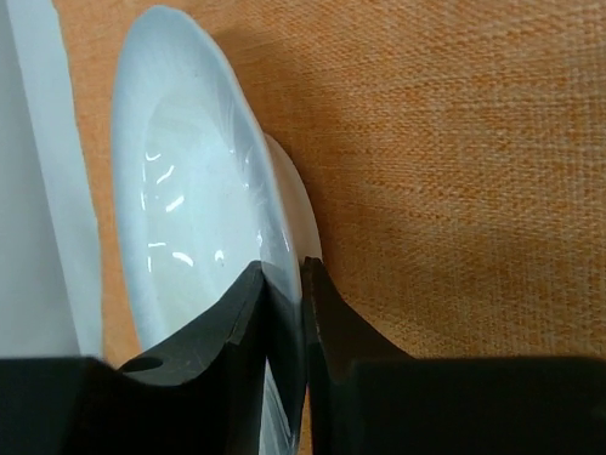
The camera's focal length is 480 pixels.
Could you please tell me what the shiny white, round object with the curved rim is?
It is a white dish, such as a saucer or shallow bowl.

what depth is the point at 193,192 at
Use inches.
8.2 in.

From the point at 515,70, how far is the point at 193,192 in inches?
5.6 in.

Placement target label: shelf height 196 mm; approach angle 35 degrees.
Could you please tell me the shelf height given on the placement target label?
The shelf height given is 196 mm.

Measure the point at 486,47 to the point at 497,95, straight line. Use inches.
0.4 in.

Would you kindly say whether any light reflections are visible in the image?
Yes, several small bright reflections are visible on the glossy white surface.

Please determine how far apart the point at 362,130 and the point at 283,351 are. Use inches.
2.6 in.

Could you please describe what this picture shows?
A black two-fingered gripper holds the rim of a shiny white dish tilted on its side above an orange woven surface, with another pale, smooth object at the left edge.

